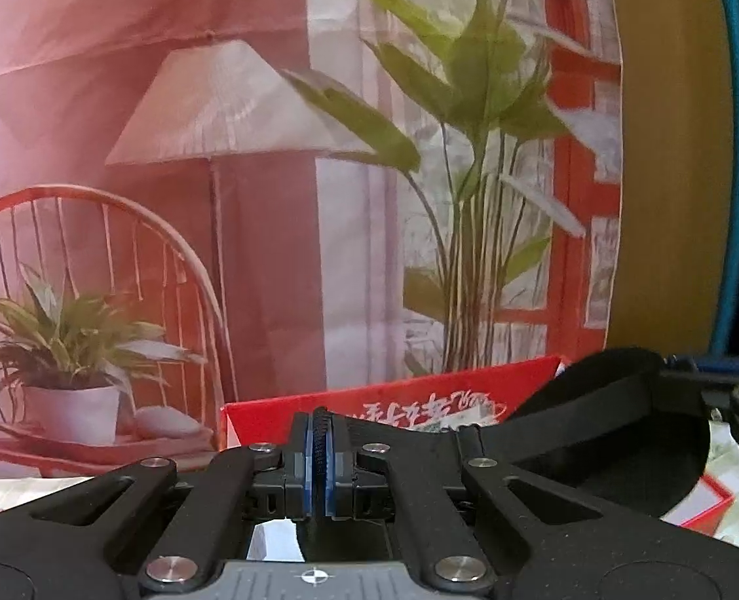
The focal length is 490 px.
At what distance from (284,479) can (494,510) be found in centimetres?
4.4

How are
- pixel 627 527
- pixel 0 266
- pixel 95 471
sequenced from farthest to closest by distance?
pixel 95 471 > pixel 0 266 > pixel 627 527

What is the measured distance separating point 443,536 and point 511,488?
0.029m

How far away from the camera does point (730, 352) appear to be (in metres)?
0.678

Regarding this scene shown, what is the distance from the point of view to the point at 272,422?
385mm

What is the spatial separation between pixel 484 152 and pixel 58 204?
49.7 centimetres

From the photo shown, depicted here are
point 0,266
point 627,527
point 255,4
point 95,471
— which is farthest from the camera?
point 95,471

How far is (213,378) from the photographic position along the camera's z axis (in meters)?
0.572

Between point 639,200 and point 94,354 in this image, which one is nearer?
point 94,354

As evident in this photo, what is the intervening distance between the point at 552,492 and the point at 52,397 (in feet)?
2.141

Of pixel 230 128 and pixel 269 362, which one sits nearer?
pixel 230 128

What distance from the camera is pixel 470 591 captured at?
55mm

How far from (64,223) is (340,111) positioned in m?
0.341

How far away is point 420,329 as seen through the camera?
0.593 metres

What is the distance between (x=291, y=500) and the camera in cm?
9.4

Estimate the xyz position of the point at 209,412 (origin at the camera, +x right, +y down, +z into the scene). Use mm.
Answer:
(-201, 144, 585)

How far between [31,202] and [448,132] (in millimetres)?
493

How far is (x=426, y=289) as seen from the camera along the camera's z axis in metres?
0.577

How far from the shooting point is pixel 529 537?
66 millimetres

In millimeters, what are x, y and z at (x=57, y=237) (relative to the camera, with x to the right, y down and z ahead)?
(-362, -75, 485)

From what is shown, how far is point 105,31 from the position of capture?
0.420 m

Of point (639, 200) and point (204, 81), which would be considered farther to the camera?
point (639, 200)

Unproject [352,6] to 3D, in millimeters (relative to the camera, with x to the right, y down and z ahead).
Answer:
(-11, -316, 459)
